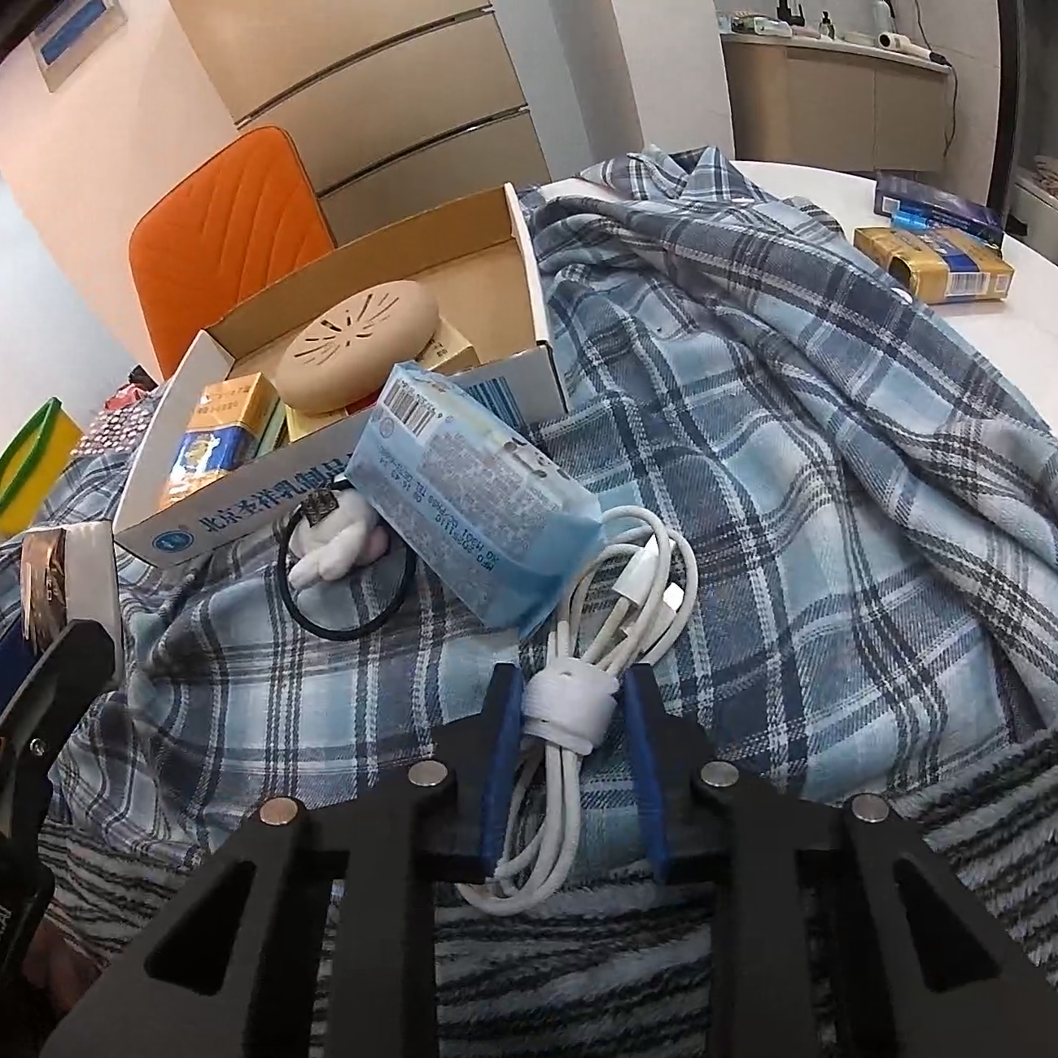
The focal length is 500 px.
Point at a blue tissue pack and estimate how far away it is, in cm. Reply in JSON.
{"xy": [475, 481], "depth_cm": 12.4}
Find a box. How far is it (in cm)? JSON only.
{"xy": [491, 292], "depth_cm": 24.4}
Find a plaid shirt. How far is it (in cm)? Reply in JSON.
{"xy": [817, 456], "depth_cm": 13.8}
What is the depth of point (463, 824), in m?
0.070
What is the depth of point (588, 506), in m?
0.123
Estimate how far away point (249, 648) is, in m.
0.165
